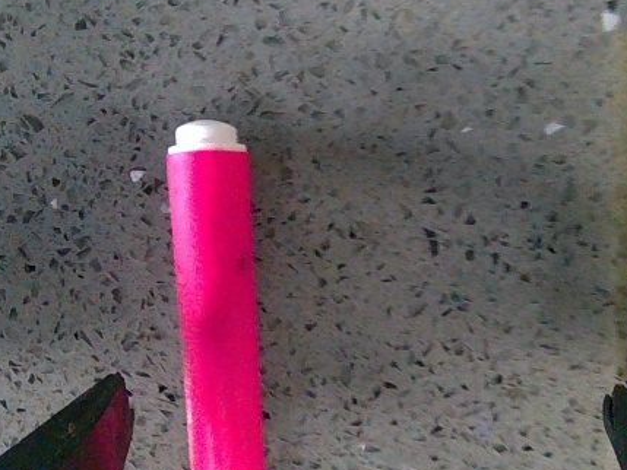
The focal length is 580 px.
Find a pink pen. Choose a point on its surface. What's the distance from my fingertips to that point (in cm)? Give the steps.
Where the fingertips would meet: at (356, 394), depth: about 10.0 cm
Pink pen: at (208, 161), depth: about 10.7 cm
Forward = object depth - fingertip depth = 10.7 - 10.0 = 0.7 cm
Right of the fingertips: about -2.7 cm
Down from the fingertips: about -4.1 cm
Distance = sqrt(forward^2 + right^2 + down^2) = sqrt(0.7^2 + (-2.7)^2 + (-4.1)^2) = 5.0 cm
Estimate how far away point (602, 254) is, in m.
0.120
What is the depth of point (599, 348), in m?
0.122
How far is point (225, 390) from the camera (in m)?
0.113
